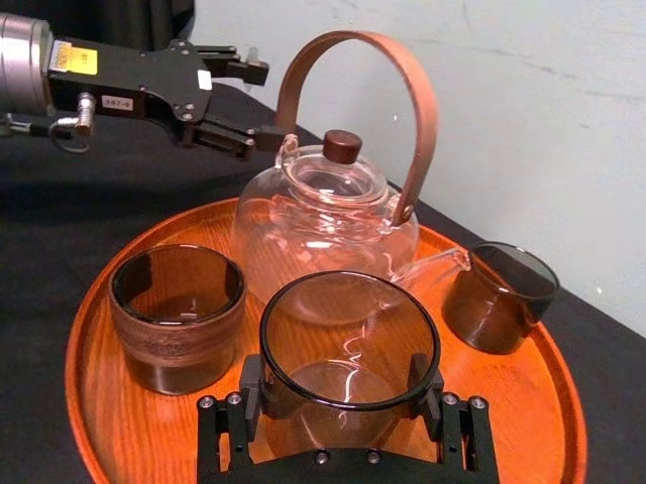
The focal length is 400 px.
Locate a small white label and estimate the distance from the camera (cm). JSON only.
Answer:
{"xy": [119, 101], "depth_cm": 25.2}

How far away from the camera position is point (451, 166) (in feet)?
1.555

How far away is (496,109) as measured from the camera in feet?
1.369

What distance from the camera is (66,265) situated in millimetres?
299

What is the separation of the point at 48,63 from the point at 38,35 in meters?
0.015

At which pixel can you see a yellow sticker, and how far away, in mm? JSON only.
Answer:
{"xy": [74, 55], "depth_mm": 245}

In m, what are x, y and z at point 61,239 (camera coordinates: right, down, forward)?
(-0.216, -0.007, 0.322)

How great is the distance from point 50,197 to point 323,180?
27.7 centimetres

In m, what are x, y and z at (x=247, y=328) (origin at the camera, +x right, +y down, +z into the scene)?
(-0.052, 0.054, 0.269)

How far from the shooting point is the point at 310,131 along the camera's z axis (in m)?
0.653

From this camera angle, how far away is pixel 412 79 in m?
0.200

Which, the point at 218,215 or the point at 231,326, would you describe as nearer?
the point at 231,326

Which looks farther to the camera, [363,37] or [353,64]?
[353,64]

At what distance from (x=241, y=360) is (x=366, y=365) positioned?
8.9 cm

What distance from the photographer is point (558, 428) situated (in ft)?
0.818

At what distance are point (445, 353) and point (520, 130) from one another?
25.5cm

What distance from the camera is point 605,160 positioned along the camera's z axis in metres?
0.354

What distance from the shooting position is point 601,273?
14.88 inches

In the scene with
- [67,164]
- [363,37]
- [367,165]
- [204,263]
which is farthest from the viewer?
[67,164]
